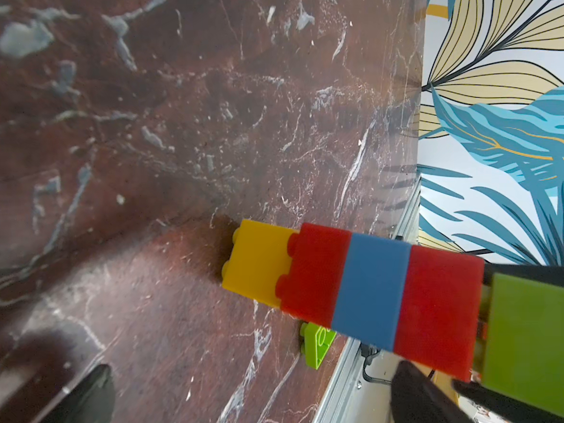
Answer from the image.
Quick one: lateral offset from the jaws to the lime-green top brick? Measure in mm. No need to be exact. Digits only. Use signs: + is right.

+79

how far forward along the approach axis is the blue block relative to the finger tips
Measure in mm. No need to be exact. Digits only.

13

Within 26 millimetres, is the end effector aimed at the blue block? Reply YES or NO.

NO

